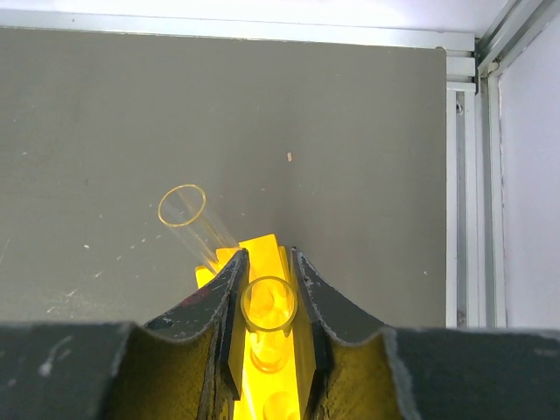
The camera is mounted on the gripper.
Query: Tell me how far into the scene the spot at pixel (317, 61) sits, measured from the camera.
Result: 0.339 m
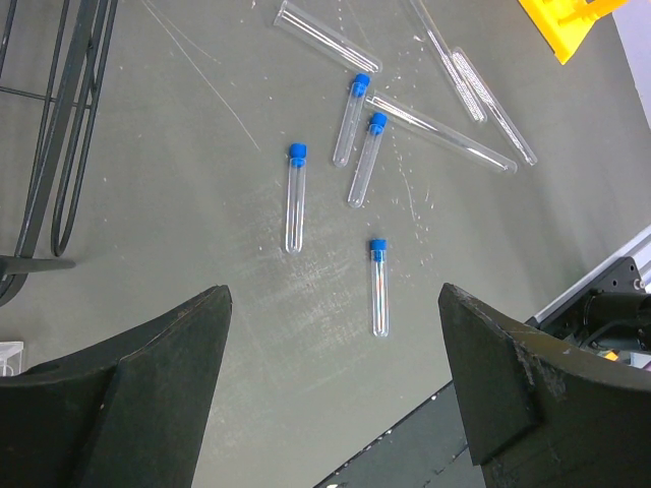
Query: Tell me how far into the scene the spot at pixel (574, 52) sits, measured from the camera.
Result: 0.460 m
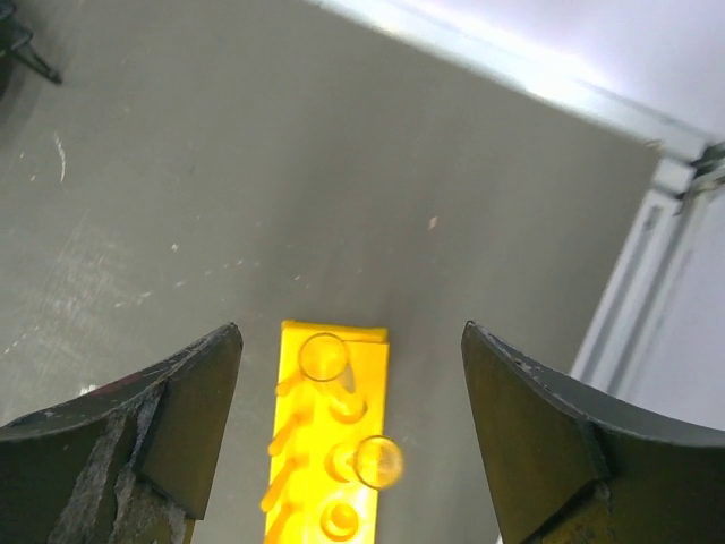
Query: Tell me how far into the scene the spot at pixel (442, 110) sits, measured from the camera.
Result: 0.349 m
